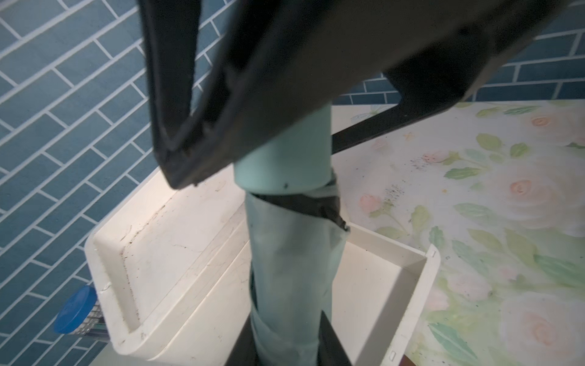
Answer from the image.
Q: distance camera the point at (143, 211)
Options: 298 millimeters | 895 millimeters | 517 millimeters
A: 298 millimeters
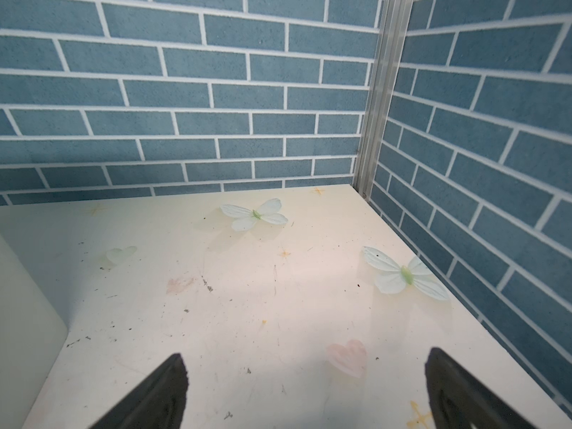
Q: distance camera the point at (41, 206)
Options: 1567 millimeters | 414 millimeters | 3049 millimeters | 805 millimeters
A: 414 millimeters
